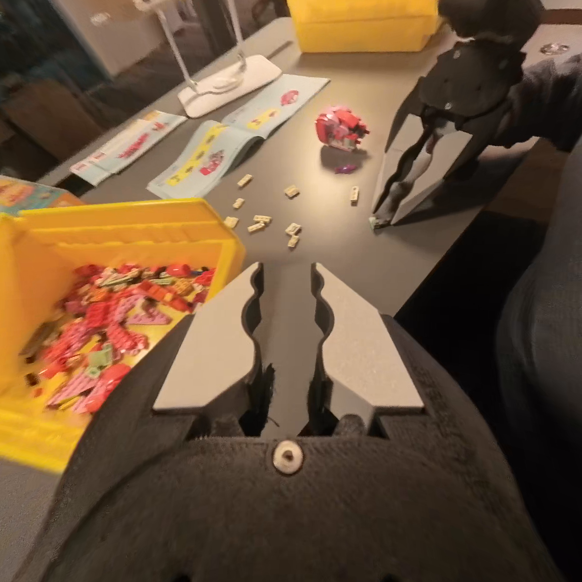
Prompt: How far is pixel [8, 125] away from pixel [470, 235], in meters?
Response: That's roughly 3.2 m.

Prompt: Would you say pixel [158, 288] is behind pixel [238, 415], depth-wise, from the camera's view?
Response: Yep.

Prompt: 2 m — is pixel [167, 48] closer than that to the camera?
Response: Nope.

